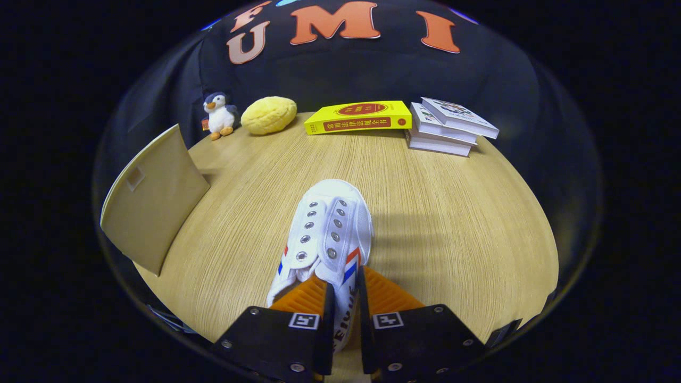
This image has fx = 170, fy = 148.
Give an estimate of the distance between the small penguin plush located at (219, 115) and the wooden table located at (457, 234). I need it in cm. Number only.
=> 77
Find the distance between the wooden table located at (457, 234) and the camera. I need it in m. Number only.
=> 0.19
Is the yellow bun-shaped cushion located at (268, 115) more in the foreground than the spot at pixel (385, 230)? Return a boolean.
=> False
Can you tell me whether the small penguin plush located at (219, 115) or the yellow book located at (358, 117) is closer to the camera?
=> yellow book
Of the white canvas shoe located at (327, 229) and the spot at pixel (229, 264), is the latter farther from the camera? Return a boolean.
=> True
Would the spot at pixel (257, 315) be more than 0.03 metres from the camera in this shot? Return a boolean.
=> True
